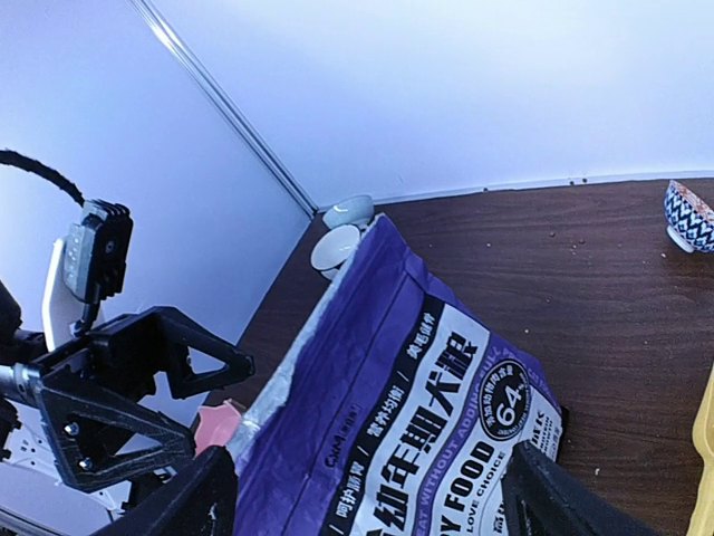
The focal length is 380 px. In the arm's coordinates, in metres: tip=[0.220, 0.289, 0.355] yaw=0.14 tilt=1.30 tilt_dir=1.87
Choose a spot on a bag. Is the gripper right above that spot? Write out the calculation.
Bag: at (395, 432)
Going straight down, the gripper lands at: (537, 535)
Gap right in the image ≈ -0.047 m
Gap up in the image ≈ 0.062 m
Image right, in the arm's axes = (cos(yaw), sin(yaw)) = (cos(0.14), sin(0.14)) = (0.990, 0.140)
Image up, in the arm's axes = (-sin(yaw), cos(yaw)) = (-0.140, 0.990)
Move = gap right × image right + gap up × image up = -0.047 × (0.990, 0.140) + 0.062 × (-0.140, 0.990) = (-0.055, 0.055) m
New position = tip + move = (0.220, 0.289) + (-0.055, 0.055) = (0.165, 0.344) m
Length of the move = √((-0.055)² + 0.055²) = 0.078 m
Lined up (within 0.02 m)? 0.078 ≥ 0.02, so no
